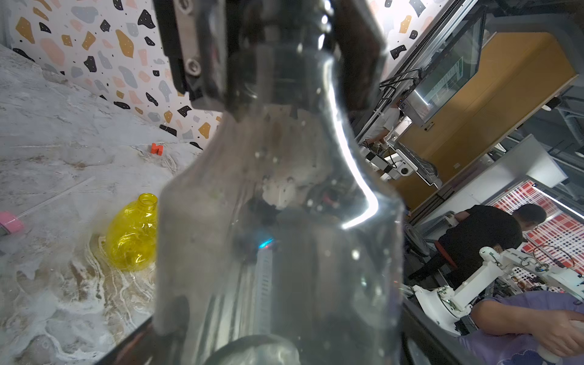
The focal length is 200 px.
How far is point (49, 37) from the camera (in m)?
0.564
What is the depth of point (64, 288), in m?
0.299
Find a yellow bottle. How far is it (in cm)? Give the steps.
Location: (133, 233)
Edges: (128, 271), (131, 202)
Size in pixels = √((131 - 128)² + (271 - 202)²) = 69 px
True size ≈ 11.4 cm
Depth = focal length × true size / size in pixels = 200 × 11.4 / 69 = 33.0 cm
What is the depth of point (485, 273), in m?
0.762
